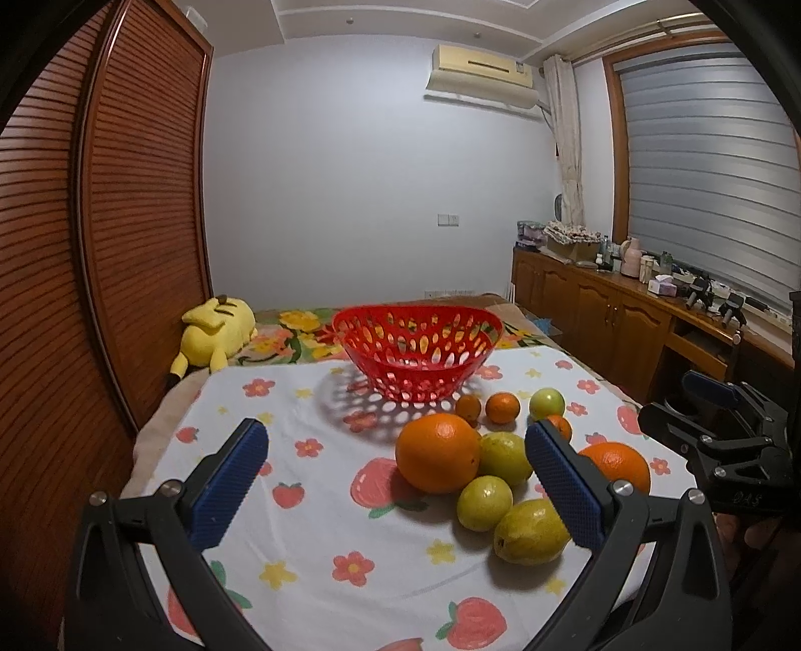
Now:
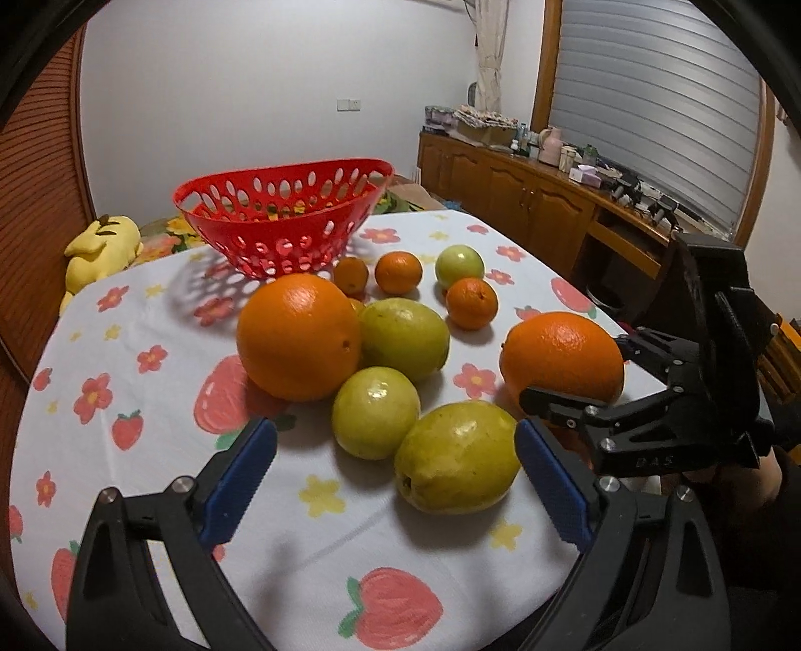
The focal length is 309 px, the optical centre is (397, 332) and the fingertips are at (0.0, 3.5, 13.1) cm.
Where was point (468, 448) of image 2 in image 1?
[539, 522]
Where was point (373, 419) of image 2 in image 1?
[485, 506]
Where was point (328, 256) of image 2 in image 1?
[451, 391]
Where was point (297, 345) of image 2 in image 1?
[444, 459]
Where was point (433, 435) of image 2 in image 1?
[520, 515]
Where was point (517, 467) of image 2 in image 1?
[567, 537]
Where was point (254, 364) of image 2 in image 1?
[409, 468]
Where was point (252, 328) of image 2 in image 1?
[411, 444]
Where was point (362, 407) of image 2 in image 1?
[480, 498]
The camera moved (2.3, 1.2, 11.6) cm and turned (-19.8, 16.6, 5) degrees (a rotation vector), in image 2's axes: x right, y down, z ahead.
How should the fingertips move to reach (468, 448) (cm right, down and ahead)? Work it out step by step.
Same point in image 1: (539, 522)
Lens distortion: too large to triangulate
Depth ~ 12.6 cm
Right of the camera ~ 3.1 cm
Down from the camera ~ 5.1 cm
Offset = (right, down, depth) - fingertips = (3.1, 5.1, 12.6) - (0.0, 3.5, 13.1) = (3.1, 1.6, -0.5) cm
If I closed now, would that point be between the fingertips? maybe
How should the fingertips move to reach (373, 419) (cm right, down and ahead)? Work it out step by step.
Same point in image 1: (485, 506)
Lens distortion: too large to triangulate
Depth ~ 15.2 cm
Right of the camera ~ -1.3 cm
Down from the camera ~ 4.4 cm
Offset = (right, down, depth) - fingertips = (-1.3, 4.4, 15.2) - (0.0, 3.5, 13.1) = (-1.3, 0.9, 2.1) cm
If I closed now, would that point be between the fingertips? no
